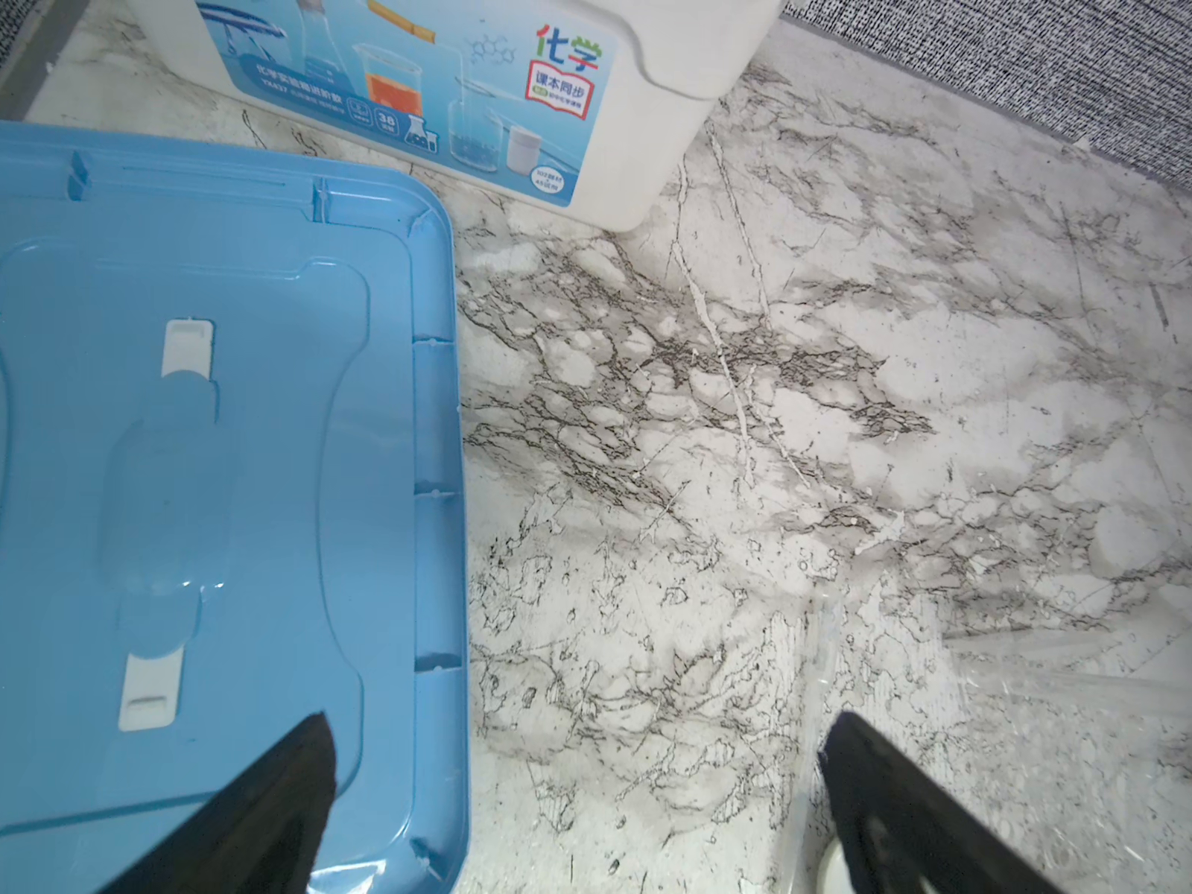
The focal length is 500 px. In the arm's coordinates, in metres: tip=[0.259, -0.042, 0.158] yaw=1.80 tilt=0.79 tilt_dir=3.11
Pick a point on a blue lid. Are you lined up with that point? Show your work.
Blue lid: pixel (126, 541)
Spot straight below the gripper: (489, 671)
Offset right in the image ≈ -0.153 m
Offset up in the image ≈ 0.052 m
Image right, in the arm's axes = (cos(yaw), sin(yaw)) = (cos(1.80), sin(1.80)) = (-0.227, 0.974)
Image up, in the arm's axes = (-sin(yaw), cos(yaw)) = (-0.974, -0.227)
Move = offset right · image right + offset up · image up = -0.153 · (-0.227, 0.974) + 0.052 · (-0.974, -0.227) = (-0.016, -0.161) m
Goal = tip + move = (0.259, -0.042) + (-0.016, -0.161) = (0.243, -0.203) m
Distance to move = √((-0.016)² + (-0.161)²) = 0.162 m
Lined up (within 0.02 m)? 0.162 ≥ 0.02, so no
